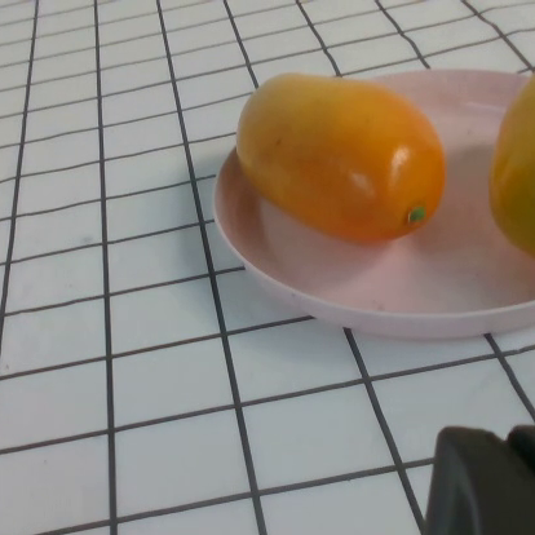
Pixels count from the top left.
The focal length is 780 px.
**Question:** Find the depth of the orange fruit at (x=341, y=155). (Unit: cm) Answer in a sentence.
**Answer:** The orange fruit at (x=341, y=155) lies at roughly 29.7 centimetres from the camera.

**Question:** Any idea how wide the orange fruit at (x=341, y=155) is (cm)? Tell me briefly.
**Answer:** The orange fruit at (x=341, y=155) has a width of 6.2 centimetres.

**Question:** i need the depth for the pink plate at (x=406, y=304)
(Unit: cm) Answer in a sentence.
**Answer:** Relative to the camera, the pink plate at (x=406, y=304) sits at a depth of 30.1 centimetres.

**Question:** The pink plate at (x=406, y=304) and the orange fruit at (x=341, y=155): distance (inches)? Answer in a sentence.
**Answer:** The direct distance between the pink plate at (x=406, y=304) and the orange fruit at (x=341, y=155) works out to 2.4 inches.

